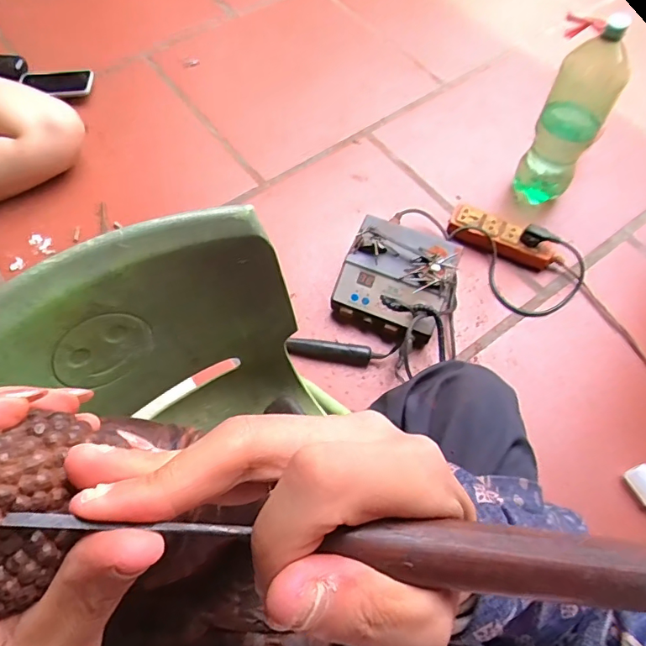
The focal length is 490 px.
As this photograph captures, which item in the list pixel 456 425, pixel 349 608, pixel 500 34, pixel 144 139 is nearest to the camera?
pixel 349 608

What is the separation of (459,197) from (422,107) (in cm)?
24.9

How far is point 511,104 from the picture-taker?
99.1cm

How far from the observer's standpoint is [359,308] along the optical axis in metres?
0.796

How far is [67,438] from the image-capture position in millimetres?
147

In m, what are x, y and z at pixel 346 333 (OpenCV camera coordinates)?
(0.039, 0.018, 0.819)

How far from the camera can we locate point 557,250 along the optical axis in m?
0.823

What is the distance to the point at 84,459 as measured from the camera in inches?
5.20

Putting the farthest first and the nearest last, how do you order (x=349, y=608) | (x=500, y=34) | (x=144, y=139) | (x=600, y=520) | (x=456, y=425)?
(x=500, y=34)
(x=144, y=139)
(x=600, y=520)
(x=456, y=425)
(x=349, y=608)

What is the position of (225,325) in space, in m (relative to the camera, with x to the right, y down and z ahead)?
(-0.084, 0.002, 0.422)

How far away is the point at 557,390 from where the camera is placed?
0.773m

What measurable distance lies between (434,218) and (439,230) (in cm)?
3.4

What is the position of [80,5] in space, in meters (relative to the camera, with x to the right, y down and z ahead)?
(-0.573, -0.749, 1.157)

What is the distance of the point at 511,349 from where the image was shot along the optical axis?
2.598ft

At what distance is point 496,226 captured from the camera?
847mm

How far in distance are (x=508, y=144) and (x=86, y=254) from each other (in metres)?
0.930

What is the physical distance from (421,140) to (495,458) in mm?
740

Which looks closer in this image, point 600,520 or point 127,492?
point 127,492

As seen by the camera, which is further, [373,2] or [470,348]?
[373,2]

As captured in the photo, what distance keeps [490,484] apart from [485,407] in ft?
0.251

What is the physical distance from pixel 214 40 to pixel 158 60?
0.133 meters

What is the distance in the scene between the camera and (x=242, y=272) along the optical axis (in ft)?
1.243

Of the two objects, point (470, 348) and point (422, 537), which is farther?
point (470, 348)
